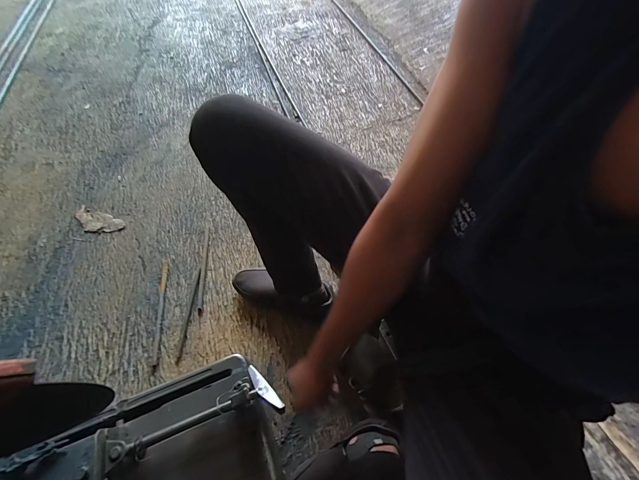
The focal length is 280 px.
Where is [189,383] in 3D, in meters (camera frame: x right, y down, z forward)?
(-0.255, 0.281, 0.558)

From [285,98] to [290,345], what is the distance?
0.98 m

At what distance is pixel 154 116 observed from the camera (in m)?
1.08

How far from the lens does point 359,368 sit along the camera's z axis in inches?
23.72

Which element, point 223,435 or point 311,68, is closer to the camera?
point 223,435

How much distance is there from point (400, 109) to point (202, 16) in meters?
1.26

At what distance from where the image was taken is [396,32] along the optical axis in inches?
58.98

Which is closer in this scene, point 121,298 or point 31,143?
point 121,298

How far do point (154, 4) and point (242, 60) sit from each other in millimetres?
886

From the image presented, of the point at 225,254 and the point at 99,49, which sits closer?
the point at 225,254

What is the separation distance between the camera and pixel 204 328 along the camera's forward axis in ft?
2.25

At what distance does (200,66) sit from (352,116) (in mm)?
729

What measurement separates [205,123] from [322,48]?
132.9 centimetres

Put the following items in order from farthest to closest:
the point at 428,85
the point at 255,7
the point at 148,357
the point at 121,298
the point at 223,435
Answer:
the point at 255,7, the point at 428,85, the point at 121,298, the point at 148,357, the point at 223,435

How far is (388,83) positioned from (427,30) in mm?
460

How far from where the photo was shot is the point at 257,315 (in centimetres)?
70.6

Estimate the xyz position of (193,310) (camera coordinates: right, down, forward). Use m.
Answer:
(-0.311, 0.173, 0.705)

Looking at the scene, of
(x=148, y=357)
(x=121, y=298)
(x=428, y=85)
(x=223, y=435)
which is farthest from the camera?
(x=428, y=85)

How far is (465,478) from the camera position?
0.27m

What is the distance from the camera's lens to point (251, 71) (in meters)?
1.29

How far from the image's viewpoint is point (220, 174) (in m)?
0.44

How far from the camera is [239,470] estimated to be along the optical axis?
49.6 cm

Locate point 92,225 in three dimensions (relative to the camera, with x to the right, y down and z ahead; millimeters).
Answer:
(-653, -43, 819)
